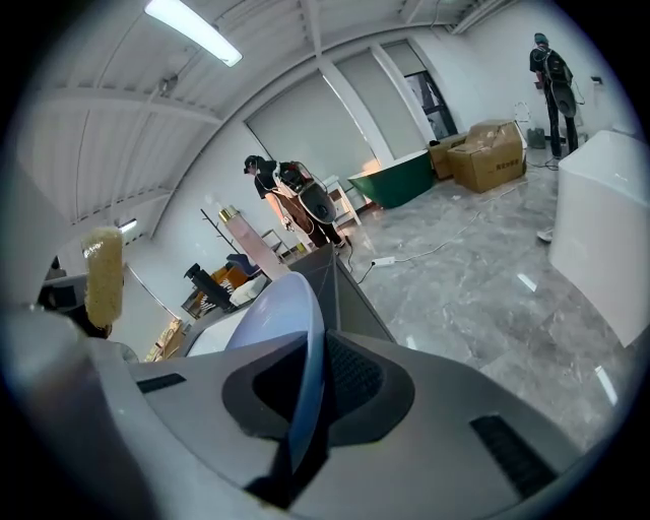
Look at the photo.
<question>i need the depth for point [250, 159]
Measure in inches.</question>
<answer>Approximately 57.4 inches.</answer>
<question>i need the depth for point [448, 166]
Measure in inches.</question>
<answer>Approximately 65.1 inches.</answer>
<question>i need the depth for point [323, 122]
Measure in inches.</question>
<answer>Approximately 82.5 inches.</answer>
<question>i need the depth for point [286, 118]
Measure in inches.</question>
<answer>Approximately 80.8 inches.</answer>
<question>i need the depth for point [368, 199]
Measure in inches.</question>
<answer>Approximately 102.5 inches.</answer>
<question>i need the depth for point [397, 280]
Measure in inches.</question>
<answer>Approximately 43.9 inches.</answer>
